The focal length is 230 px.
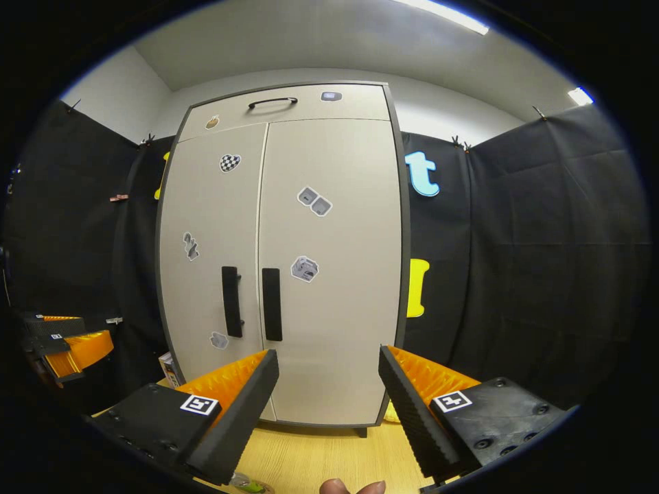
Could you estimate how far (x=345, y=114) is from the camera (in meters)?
0.394

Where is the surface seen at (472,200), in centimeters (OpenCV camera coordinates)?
(82.6, -31.2, 105.1)

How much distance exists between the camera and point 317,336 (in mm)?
354

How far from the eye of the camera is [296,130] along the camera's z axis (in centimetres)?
37.8

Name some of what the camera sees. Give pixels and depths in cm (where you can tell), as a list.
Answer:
- small box (168, 367): 42.4 cm
- bottle (246, 486)

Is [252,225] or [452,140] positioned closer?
[252,225]

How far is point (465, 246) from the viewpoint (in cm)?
104.2

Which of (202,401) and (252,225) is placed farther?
(252,225)

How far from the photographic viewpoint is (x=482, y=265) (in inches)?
36.87

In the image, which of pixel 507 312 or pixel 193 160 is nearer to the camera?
pixel 193 160

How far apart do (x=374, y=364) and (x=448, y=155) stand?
130.9 cm

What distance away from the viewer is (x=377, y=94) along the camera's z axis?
397 millimetres

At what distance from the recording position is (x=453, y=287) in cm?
102.2

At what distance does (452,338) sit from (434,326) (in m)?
0.186

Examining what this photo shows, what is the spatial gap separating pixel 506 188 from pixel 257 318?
1.198m

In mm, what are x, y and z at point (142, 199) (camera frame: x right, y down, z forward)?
(-971, -293, 812)

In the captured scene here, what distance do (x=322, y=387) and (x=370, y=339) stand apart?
0.155 metres

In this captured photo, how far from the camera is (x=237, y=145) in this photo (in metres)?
0.395
